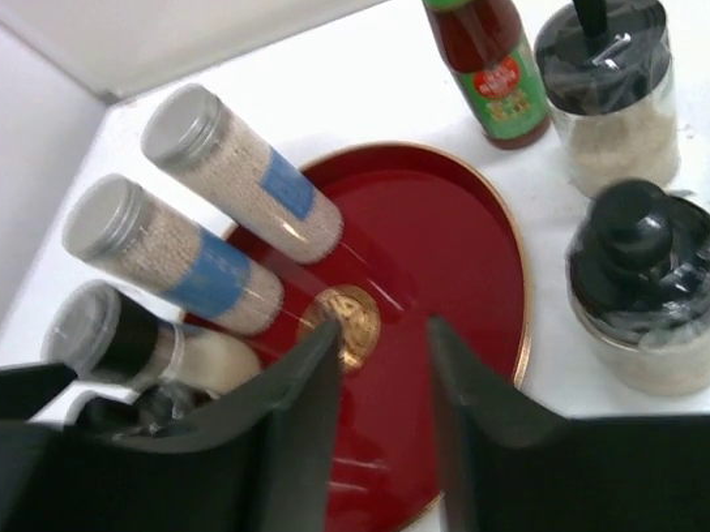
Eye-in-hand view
From the tips of the fingers, how far is it to the red plate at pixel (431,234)?
Roughly 23.1 cm.
